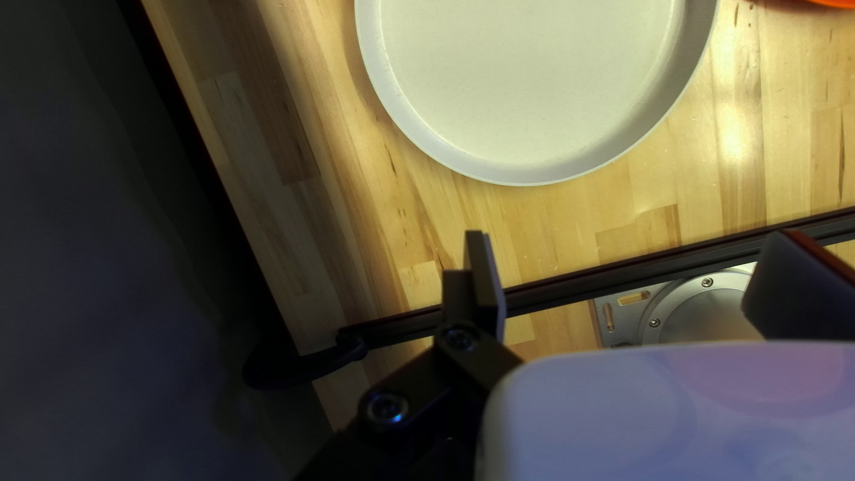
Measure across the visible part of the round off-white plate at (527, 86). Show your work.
True size ≈ 22.4 cm
Edge pixels: (376, 92), (681, 92)
Size in the image = 681 - 376 = 305 px
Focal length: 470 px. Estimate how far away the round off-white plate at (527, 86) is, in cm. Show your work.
Distance from the camera = focal length · true size / size in the image = 470 · 22.4 / 305 = 34.5 cm
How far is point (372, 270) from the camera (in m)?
0.425
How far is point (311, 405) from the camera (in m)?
0.502
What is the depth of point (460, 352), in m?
0.099
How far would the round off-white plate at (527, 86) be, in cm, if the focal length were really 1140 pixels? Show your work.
Distance from the camera = focal length · true size / size in the image = 1140 · 22.4 / 305 = 83.7 cm
